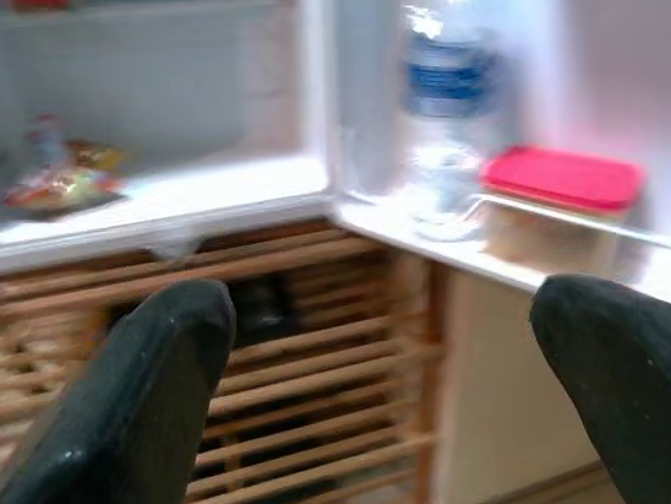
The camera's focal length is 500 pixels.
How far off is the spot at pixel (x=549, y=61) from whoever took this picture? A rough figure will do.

33 cm

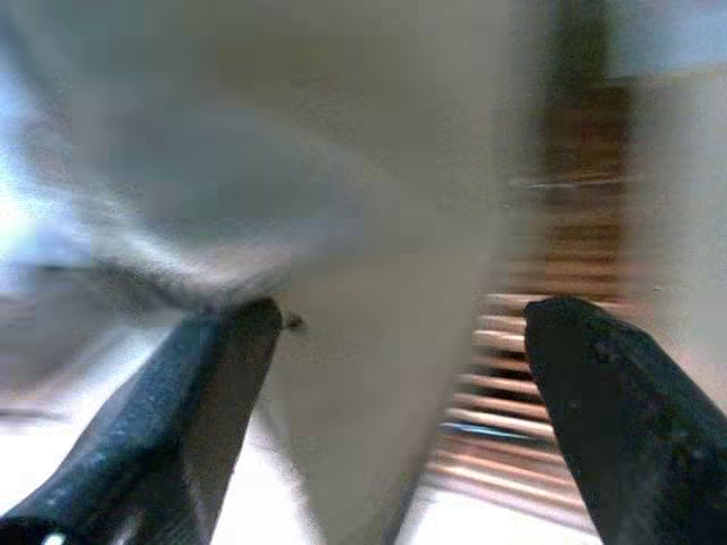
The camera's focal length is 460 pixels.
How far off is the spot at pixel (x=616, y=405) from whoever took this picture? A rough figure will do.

7 cm

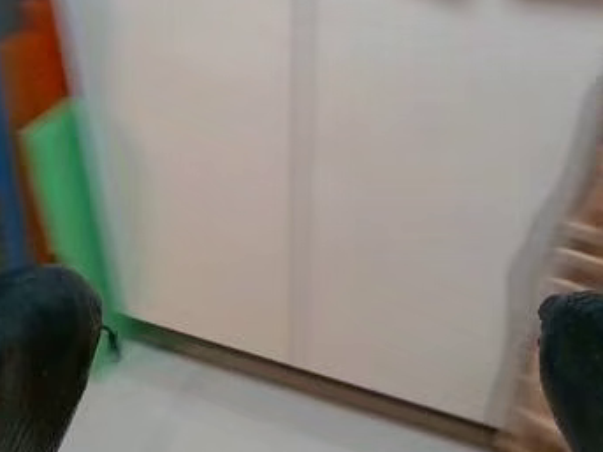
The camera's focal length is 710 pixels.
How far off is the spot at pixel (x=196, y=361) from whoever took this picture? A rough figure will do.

114 cm

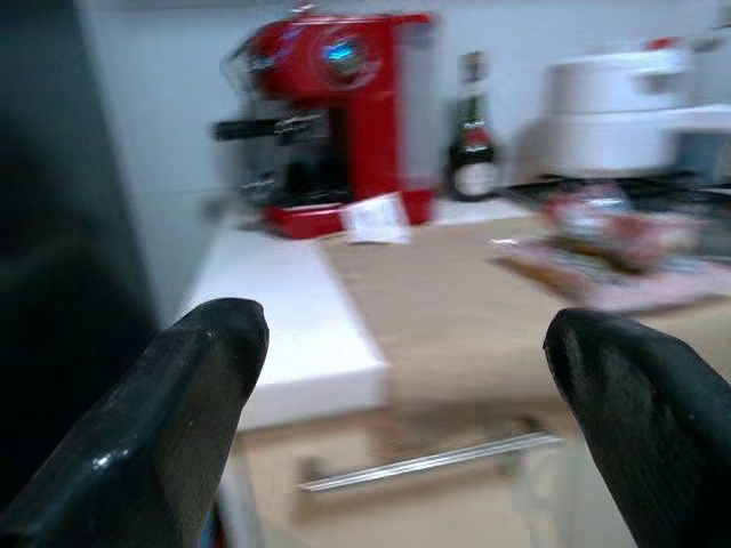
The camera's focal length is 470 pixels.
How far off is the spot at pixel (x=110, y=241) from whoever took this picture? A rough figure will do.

74 cm

